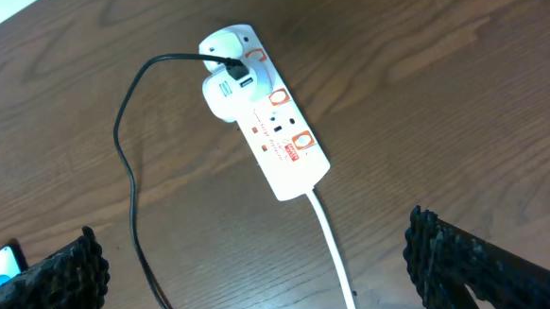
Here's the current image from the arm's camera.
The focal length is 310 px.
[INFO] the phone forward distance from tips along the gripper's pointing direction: 214 mm
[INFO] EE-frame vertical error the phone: 238 mm down
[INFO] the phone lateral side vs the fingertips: left
